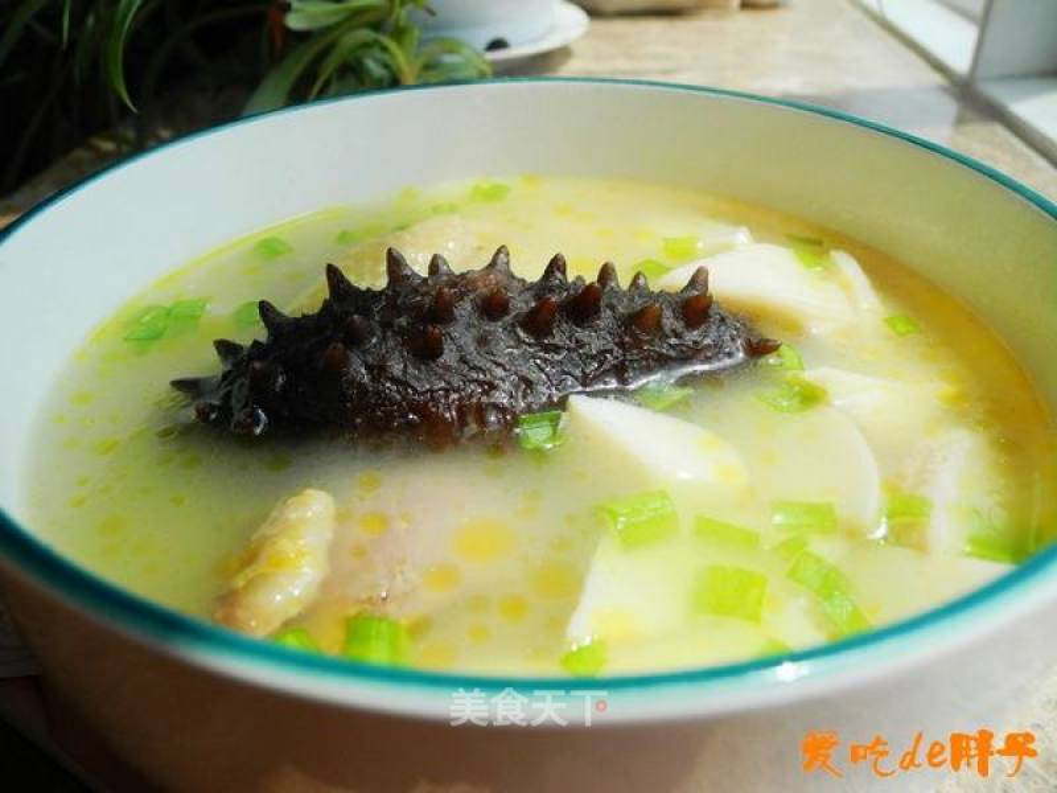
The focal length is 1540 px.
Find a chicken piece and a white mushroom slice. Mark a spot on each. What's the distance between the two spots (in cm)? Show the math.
Chicken piece: pixel (280, 566), depth ≈ 20.1 cm
White mushroom slice: pixel (772, 287), depth ≈ 26.2 cm
Difference in the image plane ≈ 8.4 cm
Depth difference = 26.2 - 20.1 = 6.1 cm
Straight-line distance = √(difference in the image plane² + depth difference²) = √(8.4² + 6.1²) = 10.4 cm
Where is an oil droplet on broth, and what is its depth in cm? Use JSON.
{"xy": [485, 541], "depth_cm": 21.4}
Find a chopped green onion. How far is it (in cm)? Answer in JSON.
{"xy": [829, 591], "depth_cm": 20.3}
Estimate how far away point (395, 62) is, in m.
0.380
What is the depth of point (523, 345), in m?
0.230
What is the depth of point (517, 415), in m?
0.229
